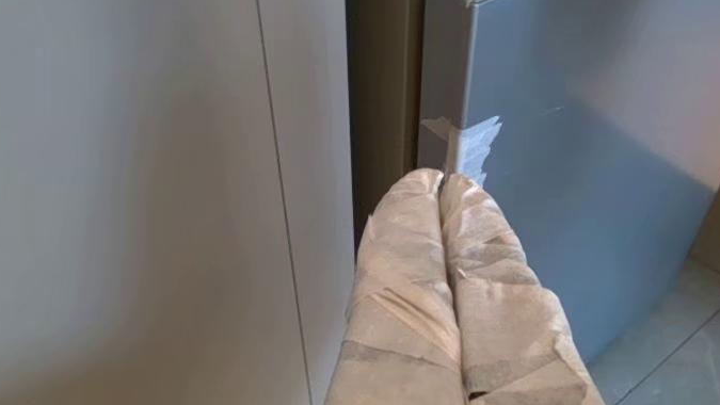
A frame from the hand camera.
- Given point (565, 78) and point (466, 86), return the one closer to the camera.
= point (466, 86)
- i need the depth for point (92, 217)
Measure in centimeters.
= 44.2
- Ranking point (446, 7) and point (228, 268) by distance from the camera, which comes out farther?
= point (228, 268)
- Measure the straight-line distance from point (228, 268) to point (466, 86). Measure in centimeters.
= 23.2
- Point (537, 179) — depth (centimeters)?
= 63.2
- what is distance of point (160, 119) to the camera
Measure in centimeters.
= 43.7
